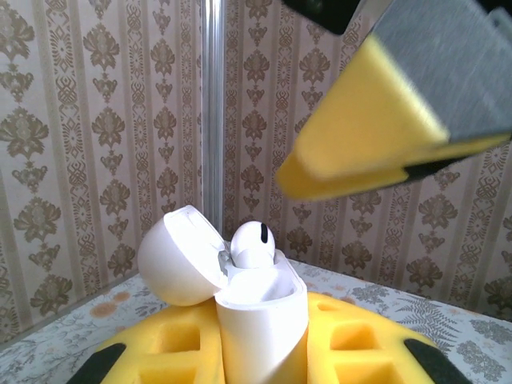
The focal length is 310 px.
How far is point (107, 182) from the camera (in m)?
0.588
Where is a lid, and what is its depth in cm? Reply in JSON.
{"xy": [180, 270], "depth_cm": 6.2}
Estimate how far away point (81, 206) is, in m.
0.548
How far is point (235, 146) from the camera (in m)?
0.805
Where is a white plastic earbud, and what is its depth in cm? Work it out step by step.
Location: (253, 243)
Opposite edges: (230, 244), (274, 244)
Apparent span = 274 - 230 = 44 px
Actual span: about 1.3 cm
Distance = focal length * actual span / apparent span = 310 * 1.3 / 44 = 9.2 cm
